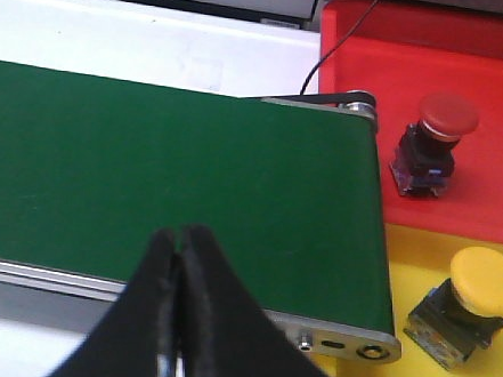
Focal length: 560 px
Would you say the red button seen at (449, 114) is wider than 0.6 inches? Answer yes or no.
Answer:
yes
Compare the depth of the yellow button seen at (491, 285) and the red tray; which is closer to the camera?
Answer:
yellow button
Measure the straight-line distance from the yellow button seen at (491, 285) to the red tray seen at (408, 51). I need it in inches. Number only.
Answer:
11.5
